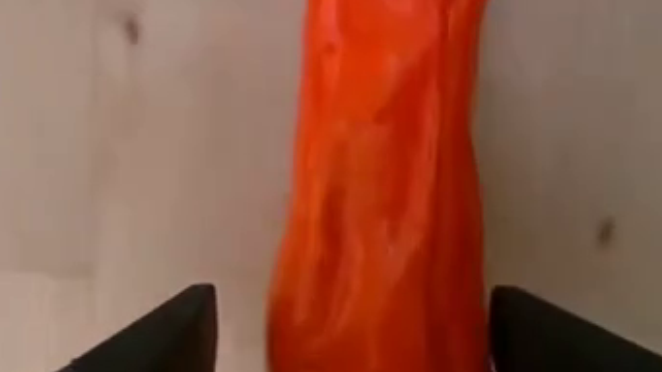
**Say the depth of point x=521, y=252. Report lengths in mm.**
119 mm

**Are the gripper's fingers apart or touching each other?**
Apart

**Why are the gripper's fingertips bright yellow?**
They aren't yellow; they're black.

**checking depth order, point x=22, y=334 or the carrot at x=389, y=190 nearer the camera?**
The carrot at x=389, y=190

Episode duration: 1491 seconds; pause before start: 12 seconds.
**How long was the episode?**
1491 seconds

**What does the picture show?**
A blurry close-up of a long, shiny orange-red object on a pale wooden surface, with dark gripper fingers at the bottom on either side.

